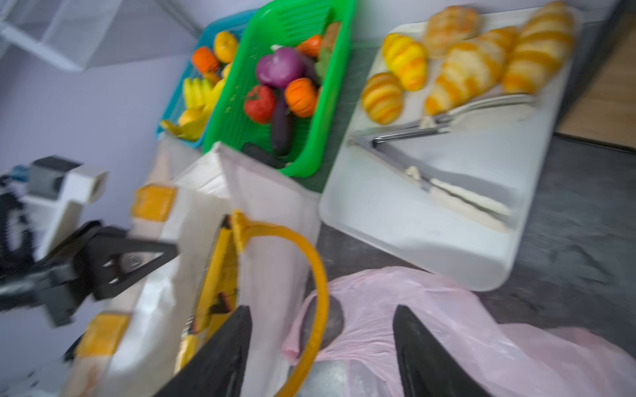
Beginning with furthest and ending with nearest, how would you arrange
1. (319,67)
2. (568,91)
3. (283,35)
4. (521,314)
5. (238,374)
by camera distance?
(283,35)
(319,67)
(568,91)
(521,314)
(238,374)

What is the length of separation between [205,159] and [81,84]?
1.944 feet

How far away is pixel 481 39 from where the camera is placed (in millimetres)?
308

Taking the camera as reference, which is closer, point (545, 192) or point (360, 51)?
point (545, 192)

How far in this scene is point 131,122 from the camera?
0.62 m

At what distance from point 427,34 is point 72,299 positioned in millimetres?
543

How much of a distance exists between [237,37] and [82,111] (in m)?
0.42

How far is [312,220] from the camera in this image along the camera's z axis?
0.39 m

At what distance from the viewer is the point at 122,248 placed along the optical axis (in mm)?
245

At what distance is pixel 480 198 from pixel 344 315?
0.733 feet

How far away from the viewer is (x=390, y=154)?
360mm

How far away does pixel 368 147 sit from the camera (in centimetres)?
35.0

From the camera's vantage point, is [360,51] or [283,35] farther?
[283,35]

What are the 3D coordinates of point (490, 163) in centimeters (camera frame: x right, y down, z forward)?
(22.4, -3.4, 29.6)

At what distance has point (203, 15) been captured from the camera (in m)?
0.64

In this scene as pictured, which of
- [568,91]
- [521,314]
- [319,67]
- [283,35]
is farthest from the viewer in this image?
[283,35]

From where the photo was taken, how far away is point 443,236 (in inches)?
11.74

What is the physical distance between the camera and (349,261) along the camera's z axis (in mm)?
353

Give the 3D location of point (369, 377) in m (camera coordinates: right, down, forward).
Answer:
(0.064, 0.236, 0.301)

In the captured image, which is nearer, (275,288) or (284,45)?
(275,288)

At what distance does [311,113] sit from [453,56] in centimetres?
25.0

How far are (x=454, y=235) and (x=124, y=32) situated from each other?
33.94 inches

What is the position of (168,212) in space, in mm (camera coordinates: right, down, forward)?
(-186, 25, 271)
